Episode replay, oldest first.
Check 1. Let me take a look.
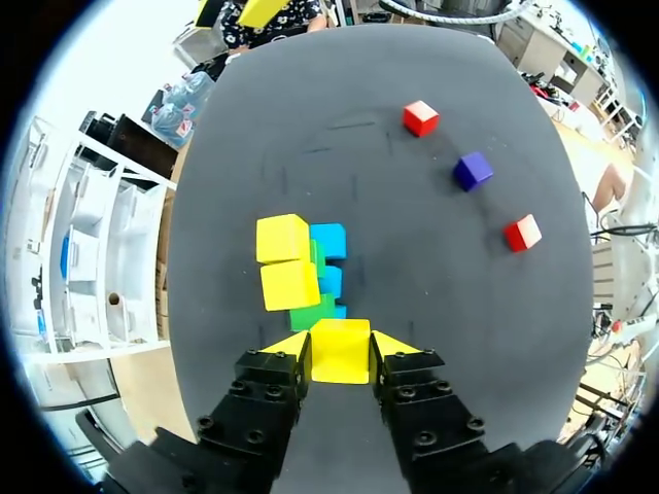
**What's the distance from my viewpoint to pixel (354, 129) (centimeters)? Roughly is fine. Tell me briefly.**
24 cm, roughly.

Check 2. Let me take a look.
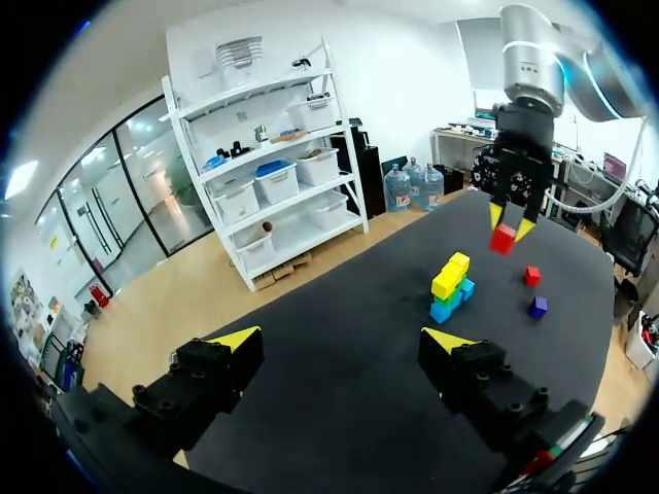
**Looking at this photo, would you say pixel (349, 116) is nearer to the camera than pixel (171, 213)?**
Yes.

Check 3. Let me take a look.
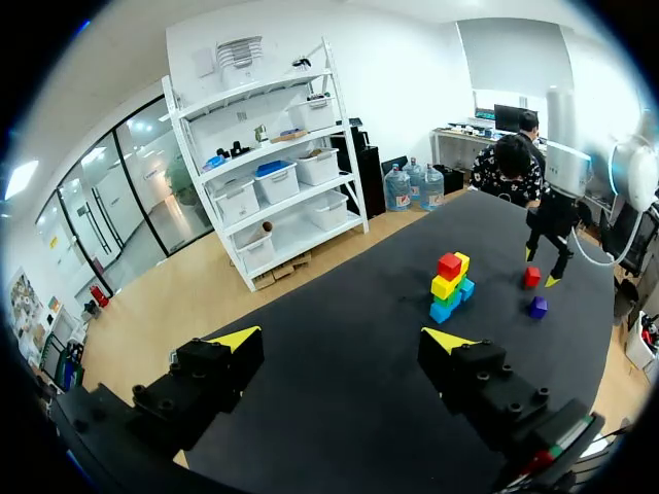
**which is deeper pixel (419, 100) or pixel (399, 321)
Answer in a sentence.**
I think pixel (419, 100).

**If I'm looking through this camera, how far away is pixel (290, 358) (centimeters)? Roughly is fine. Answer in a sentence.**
Pixel (290, 358) sits about 36 cm away.

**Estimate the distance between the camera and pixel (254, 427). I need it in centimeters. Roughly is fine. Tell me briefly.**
Roughly 25 cm.

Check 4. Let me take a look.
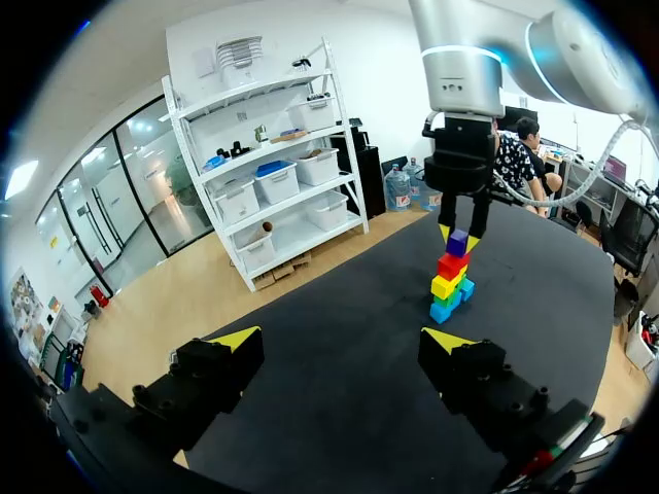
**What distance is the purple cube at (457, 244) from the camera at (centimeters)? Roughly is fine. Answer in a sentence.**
It's roughly 29 cm from the lens.

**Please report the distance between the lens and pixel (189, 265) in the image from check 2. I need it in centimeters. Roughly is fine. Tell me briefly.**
Estimated at 210 cm.

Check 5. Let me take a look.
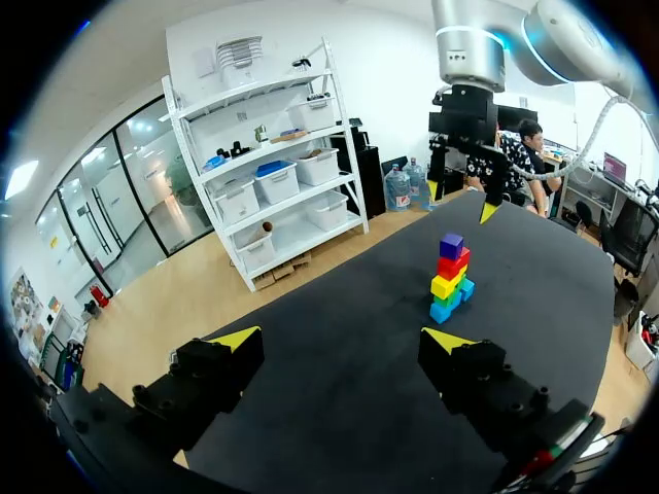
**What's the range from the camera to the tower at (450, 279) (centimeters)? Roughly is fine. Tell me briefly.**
Around 31 cm.

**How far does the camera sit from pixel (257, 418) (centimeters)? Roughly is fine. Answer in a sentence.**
That's 26 cm.

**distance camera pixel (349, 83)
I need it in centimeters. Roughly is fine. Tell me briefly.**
Estimated at 163 cm.

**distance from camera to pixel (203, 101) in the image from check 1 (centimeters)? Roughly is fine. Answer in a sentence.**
Its depth is about 111 cm.

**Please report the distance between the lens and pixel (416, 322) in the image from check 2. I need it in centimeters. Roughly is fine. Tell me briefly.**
About 37 cm.

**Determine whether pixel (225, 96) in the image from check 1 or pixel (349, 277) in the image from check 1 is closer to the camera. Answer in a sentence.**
Pixel (349, 277) in the image from check 1 is nearer the lens.

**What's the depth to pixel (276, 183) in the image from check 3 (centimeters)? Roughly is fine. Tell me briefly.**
Somewhere near 136 cm.

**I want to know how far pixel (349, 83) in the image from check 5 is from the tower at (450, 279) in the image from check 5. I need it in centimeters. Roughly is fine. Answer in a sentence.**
I'd say 211 cm.

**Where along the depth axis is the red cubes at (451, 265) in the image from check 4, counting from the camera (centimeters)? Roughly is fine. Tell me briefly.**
31 cm or so.

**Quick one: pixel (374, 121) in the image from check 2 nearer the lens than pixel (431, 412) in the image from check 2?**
No.

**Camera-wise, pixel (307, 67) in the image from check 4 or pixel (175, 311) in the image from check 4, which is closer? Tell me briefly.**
Going with pixel (307, 67) in the image from check 4.

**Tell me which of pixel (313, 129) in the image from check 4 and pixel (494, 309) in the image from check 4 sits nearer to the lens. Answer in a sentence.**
Pixel (494, 309) in the image from check 4 is the nearer one.

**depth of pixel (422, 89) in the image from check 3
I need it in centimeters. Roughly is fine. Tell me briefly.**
Approximately 193 cm.

